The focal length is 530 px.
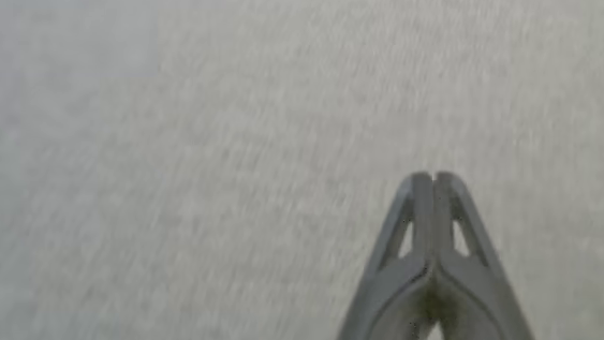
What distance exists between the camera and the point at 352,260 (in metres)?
0.155

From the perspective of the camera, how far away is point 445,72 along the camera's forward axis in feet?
0.645

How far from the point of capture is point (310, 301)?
150 millimetres

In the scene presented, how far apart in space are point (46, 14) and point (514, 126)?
196 millimetres

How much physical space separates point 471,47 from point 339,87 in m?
0.059

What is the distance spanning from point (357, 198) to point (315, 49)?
7.3 centimetres

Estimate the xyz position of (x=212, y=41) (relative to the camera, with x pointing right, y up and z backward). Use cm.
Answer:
(-3.4, 5.1, -21.9)

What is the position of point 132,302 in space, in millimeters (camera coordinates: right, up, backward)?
(-44, -35, -157)

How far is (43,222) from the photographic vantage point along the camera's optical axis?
0.574ft

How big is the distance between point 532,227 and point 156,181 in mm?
118

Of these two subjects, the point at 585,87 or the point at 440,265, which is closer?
the point at 440,265

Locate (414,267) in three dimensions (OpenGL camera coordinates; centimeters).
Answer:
(1.7, -1.5, -7.8)

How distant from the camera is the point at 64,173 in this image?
0.185 m

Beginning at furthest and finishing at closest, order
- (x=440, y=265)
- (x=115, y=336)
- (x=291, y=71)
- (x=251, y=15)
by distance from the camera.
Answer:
(x=251, y=15) → (x=291, y=71) → (x=115, y=336) → (x=440, y=265)

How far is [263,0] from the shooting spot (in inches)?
9.24

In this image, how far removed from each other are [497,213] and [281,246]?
6.6 centimetres

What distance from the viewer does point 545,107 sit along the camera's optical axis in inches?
7.13

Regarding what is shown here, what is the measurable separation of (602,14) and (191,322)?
8.22 inches

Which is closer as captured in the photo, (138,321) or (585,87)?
(138,321)

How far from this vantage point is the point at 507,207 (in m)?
0.158

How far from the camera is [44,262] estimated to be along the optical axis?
0.167 metres

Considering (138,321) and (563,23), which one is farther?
(563,23)

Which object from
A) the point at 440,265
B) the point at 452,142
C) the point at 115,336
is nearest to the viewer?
the point at 440,265
